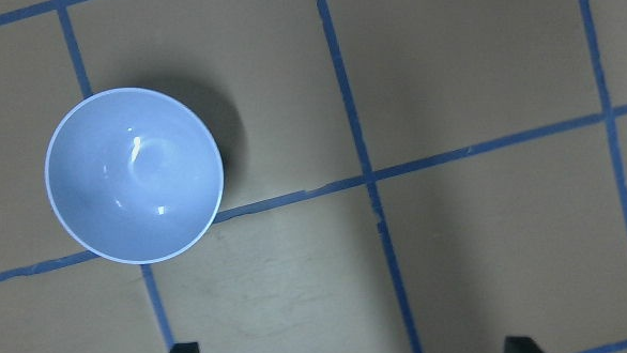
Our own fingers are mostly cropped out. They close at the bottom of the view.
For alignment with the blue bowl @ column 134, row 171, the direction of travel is left.
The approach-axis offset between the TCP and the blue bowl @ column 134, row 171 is 32.1 cm.
